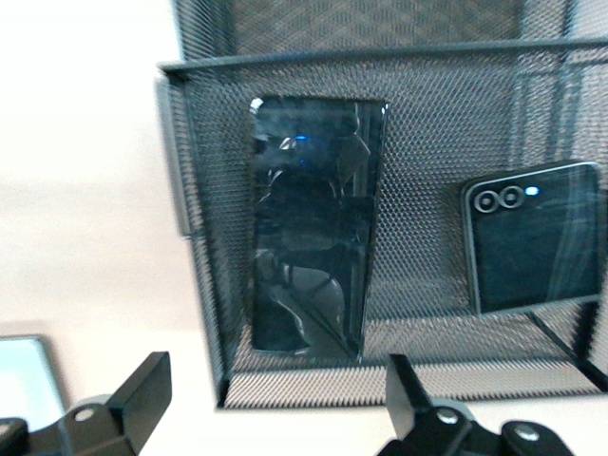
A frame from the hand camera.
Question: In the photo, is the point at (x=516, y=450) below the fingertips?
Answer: Yes.

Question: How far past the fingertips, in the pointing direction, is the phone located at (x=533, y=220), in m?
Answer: Approx. 0.044 m.

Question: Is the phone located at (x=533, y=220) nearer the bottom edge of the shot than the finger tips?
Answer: No.

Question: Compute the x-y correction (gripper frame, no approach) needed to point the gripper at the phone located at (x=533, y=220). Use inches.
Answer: 5.4 in to the right / 2.3 in up.

